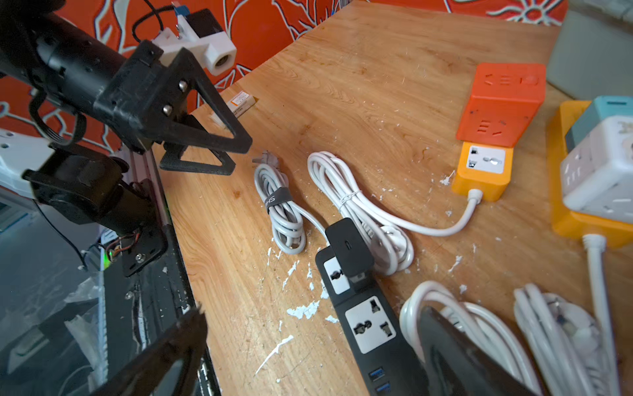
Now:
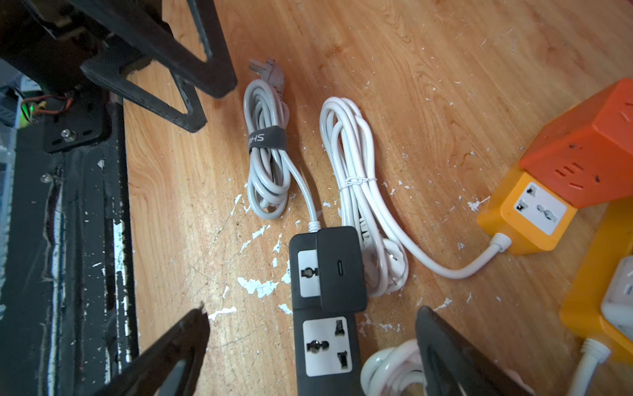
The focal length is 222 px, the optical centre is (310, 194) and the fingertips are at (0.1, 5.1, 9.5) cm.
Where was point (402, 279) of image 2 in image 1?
[409, 252]
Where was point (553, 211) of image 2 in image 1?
[496, 157]
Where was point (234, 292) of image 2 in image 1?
[287, 322]
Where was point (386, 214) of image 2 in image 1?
[378, 210]
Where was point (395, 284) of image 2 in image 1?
[406, 258]
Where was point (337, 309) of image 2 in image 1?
[355, 270]
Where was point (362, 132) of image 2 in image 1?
[339, 166]
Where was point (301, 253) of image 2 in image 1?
[326, 263]
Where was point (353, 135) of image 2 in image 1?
[334, 170]
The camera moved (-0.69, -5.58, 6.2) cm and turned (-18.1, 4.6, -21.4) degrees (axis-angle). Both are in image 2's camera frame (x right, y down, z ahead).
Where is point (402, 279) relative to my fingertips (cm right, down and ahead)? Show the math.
Match in image 1: (409, 252)
Lens distortion: small
With the camera's turn undone = (409, 252) rotated by (18.1, -4.6, 21.4) degrees = (371, 208)
Shift in y = 208 - 279 = -71 px
Pixels from centre = 208 - 194 = 14 px
Depth = (focal length * move down - pixels from centre * move ahead) / shift = (222 * (-5.58) - 14 * 6.2) / (-71) = (-1238.76 - 86.8) / (-71) = -1325.56 / (-71) = 18.7 cm
Right of the camera: about 7.8 cm
Down from the camera: about 6.7 cm
From the fingertips = (right, down, depth) - fingertips = (7.8, 6.7, 18.7) - (0.1, 5.1, 9.5) = (7.7, 1.6, 9.2) cm
Is that point where the fingertips would close? no
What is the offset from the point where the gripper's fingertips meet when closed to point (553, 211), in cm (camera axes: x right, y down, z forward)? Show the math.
Match in image 1: (496, 157)
Lens distortion: small
With the camera's turn undone = (496, 157) rotated by (18.1, -4.6, 21.4) degrees = (490, 156)
Shift in x = 490 - 553 = -63 px
Pixels from centre = 490 - 310 = 180 px
Depth = (focal length * move right - pixels from centre * move ahead) / shift = (222 * (-0.69) - 180 * 6.2) / (-63) = (-153.18 - 1116) / (-63) = -1269.18 / (-63) = 20.1 cm
Right of the camera = (x - centre x) * depth / focal length = (553 - 310) * 20.1 / 222 = 22.0 cm
Down from the camera = (y - centre y) * depth / focal length = (211 - 194) * 20.1 / 222 = 1.5 cm
From the fingertips = (right, down, depth) - fingertips = (22.0, 1.5, 20.1) - (0.1, 5.1, 9.5) = (21.9, -3.6, 10.6) cm
Is that point where the fingertips would close? no
